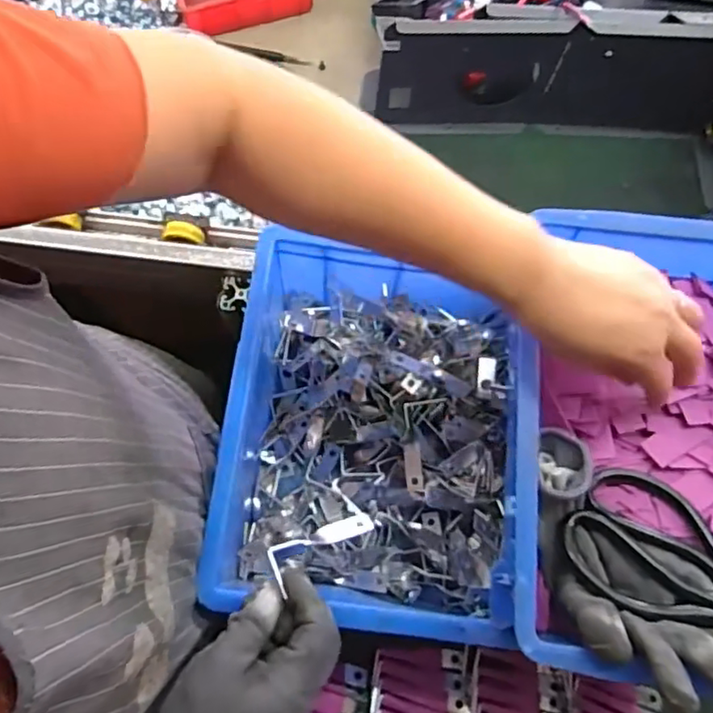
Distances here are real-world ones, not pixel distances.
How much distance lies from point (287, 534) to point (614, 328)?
0.333m

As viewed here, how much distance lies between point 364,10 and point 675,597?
2.825ft

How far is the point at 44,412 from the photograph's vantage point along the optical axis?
24.5 cm

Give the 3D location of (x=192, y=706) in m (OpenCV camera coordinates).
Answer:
(-0.094, 0.198, 0.346)

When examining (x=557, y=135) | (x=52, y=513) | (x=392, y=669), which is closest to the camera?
(x=52, y=513)

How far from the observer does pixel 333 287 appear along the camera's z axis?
54.5 cm

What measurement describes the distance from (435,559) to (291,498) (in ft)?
0.459

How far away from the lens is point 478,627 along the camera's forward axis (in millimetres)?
423

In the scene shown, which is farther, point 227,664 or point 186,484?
point 186,484

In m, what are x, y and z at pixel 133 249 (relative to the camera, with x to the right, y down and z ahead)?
(-0.244, -0.118, 0.638)

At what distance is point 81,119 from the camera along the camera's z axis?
0.226 metres

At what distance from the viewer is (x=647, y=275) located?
0.351 metres

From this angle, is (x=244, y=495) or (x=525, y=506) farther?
(x=244, y=495)

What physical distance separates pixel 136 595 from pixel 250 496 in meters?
0.234

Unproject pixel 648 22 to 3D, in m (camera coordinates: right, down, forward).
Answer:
(0.274, -0.316, 0.570)

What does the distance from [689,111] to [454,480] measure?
1.712 ft

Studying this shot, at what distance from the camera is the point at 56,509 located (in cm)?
24.8

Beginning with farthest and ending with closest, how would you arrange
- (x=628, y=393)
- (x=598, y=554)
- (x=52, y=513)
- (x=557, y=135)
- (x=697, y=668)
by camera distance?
(x=557, y=135) → (x=628, y=393) → (x=598, y=554) → (x=697, y=668) → (x=52, y=513)

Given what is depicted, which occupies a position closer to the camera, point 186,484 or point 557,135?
point 186,484

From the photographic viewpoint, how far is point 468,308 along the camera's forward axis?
0.580 metres

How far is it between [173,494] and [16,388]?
169mm

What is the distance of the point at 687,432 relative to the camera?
0.434 m

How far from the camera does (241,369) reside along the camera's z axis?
47.4 cm
